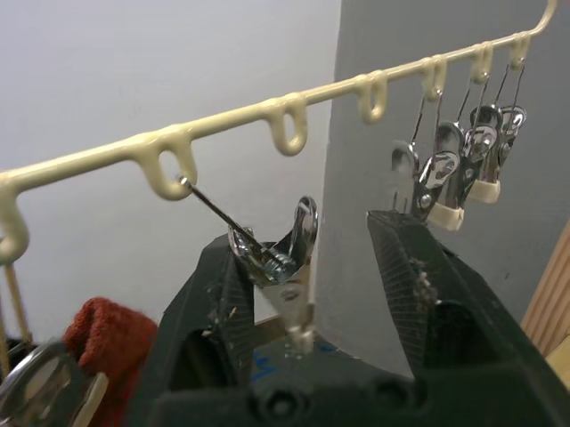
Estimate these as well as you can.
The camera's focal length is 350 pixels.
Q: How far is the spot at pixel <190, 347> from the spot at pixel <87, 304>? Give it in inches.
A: 2.0 in
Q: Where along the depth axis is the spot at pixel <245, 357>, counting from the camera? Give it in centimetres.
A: 7.9 cm
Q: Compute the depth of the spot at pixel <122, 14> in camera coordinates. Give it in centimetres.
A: 63.9 cm
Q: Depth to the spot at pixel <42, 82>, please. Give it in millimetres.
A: 624 mm
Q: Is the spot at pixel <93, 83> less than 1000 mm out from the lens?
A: Yes
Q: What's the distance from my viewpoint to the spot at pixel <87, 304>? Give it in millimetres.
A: 100 mm
